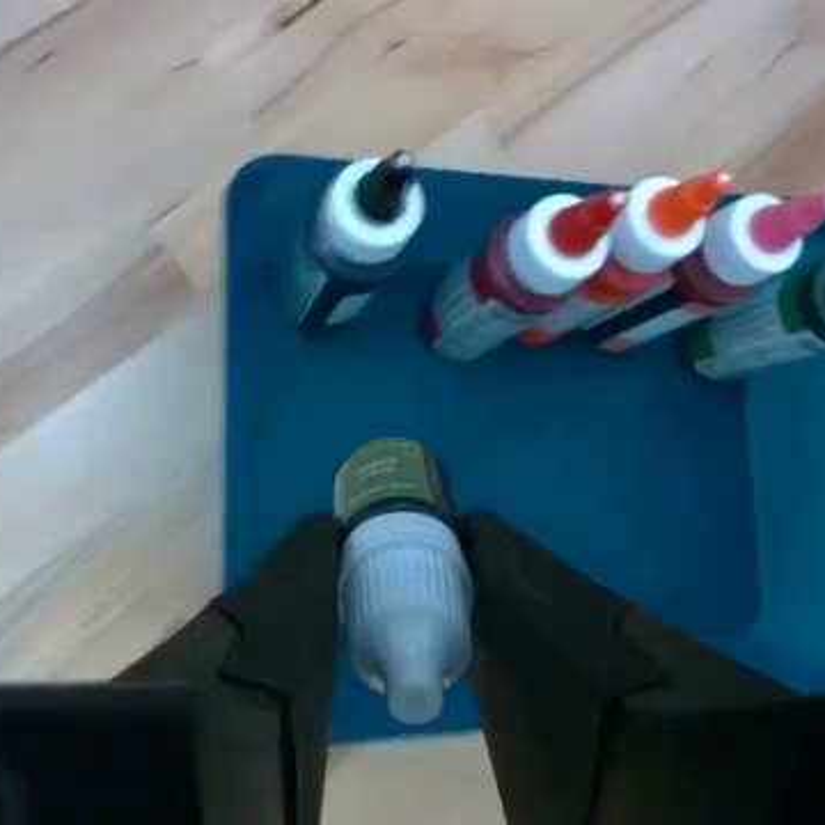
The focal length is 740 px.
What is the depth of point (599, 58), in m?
0.352
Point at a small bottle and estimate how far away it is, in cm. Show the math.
Location: (370, 209)
Opposite edges: (313, 220), (401, 264)
Apparent size = √((401 - 313)² + (264 - 220)²) = 98 px
True size ≈ 3.0 cm
Distance = focal length × true size / apparent size = 740 × 3.0 / 98 = 22.7 cm
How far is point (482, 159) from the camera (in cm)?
33.2
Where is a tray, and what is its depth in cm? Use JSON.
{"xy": [711, 491], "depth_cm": 33.4}
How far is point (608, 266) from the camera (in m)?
0.244
